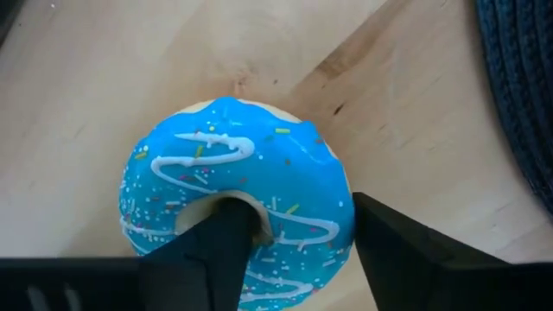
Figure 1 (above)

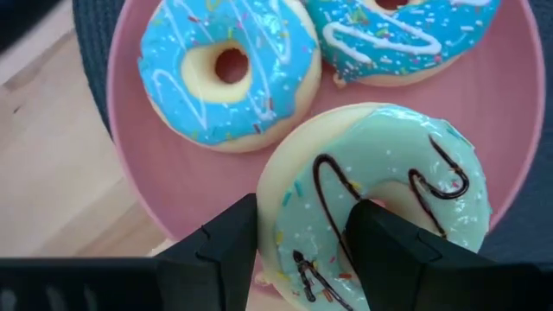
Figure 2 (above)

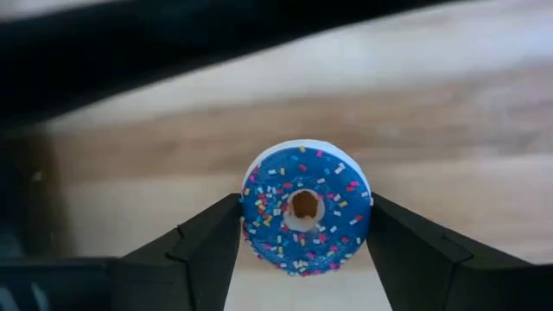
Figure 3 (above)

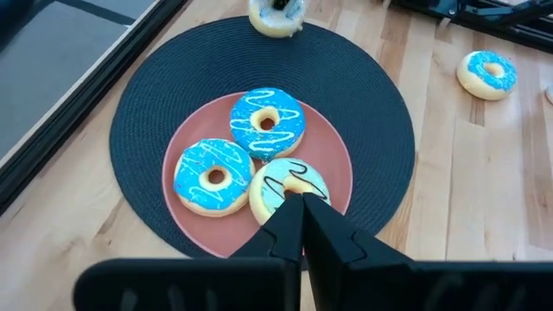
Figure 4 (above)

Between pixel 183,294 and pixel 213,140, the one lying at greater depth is pixel 213,140.
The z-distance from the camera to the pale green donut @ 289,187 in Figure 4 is 11 inches.
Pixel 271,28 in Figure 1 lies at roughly 4 inches from the camera.
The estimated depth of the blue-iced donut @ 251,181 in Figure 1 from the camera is 3 inches.
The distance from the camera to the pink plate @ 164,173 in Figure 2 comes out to 5 inches.
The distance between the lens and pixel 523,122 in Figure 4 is 16 inches.
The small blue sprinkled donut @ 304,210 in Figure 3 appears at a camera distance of 4 inches.
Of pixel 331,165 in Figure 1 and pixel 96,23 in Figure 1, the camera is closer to pixel 331,165 in Figure 1.
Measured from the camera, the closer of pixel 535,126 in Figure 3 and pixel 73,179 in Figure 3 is pixel 535,126 in Figure 3.
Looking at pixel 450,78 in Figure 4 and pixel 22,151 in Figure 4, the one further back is pixel 450,78 in Figure 4.
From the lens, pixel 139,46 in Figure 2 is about 5 inches away.
